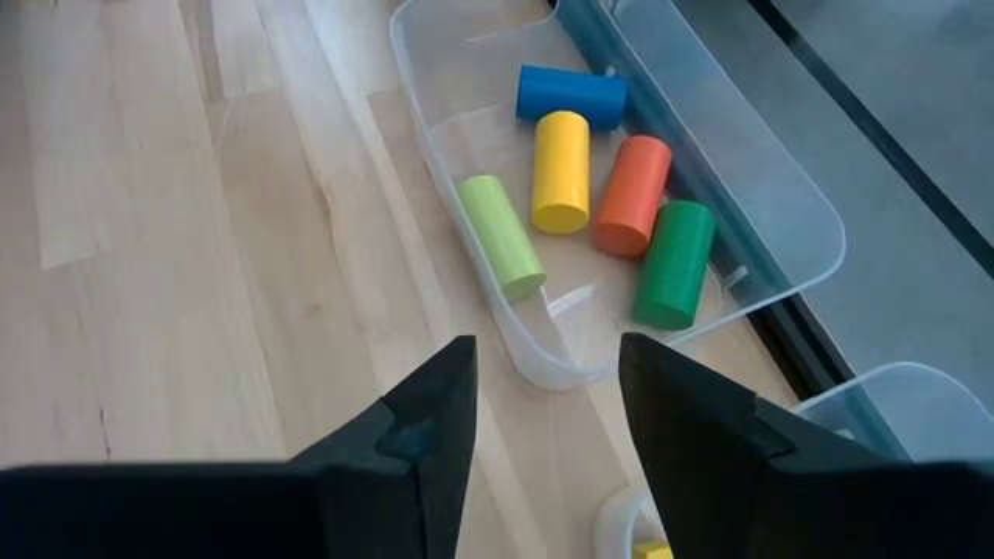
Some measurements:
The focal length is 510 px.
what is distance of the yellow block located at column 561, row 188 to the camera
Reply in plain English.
Measured from the camera, the yellow block located at column 561, row 188 is 10.3 inches away.
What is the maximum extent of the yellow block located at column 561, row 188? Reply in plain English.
Judging from the image, the yellow block located at column 561, row 188 is about 2.7 inches long.
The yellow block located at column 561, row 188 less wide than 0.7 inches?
no
